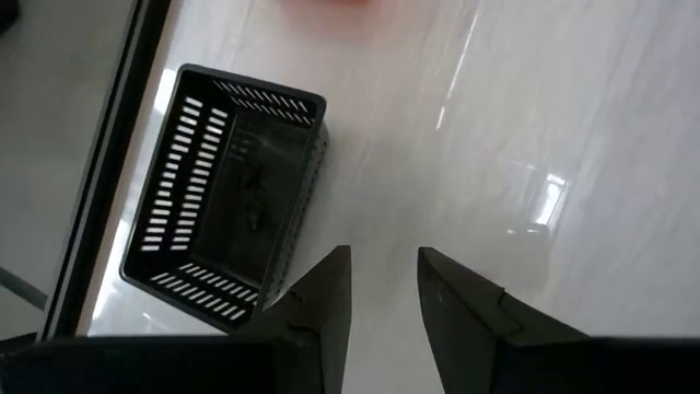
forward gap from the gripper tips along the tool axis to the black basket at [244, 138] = 0.183 m
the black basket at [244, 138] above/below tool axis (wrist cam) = up by 0.006 m
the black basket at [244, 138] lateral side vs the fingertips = left
